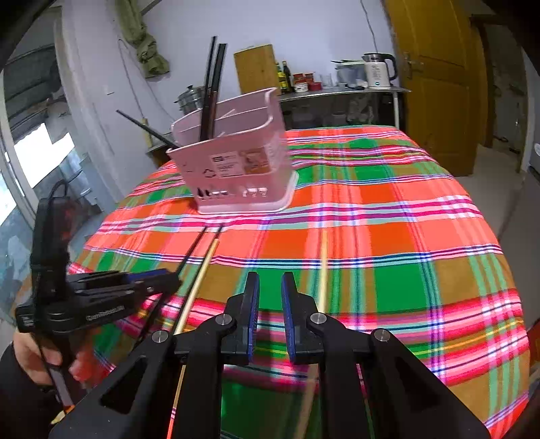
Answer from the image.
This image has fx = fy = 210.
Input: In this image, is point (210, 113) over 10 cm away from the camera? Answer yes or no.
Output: Yes.
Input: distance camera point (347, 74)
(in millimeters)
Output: About 1065 mm.
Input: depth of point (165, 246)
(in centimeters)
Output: About 26.6 cm.
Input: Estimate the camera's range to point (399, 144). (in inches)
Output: About 12.1 in.
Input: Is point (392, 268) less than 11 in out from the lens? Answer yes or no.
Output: Yes.
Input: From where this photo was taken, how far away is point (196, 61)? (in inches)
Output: About 48.5 in.
